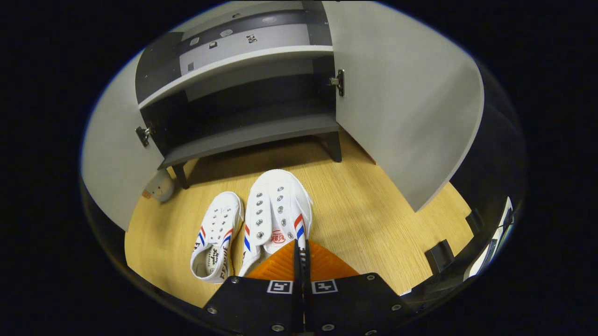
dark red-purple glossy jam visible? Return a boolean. False
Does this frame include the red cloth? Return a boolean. False
Out of the wooden floor at (373, 205) and the spot at pixel (267, 76), which one is the farther away? Use a full sentence. If it isn't there, say 'not visible'. Comparing the spot at pixel (267, 76) and the wooden floor at (373, 205), the more distant object is the spot at pixel (267, 76).
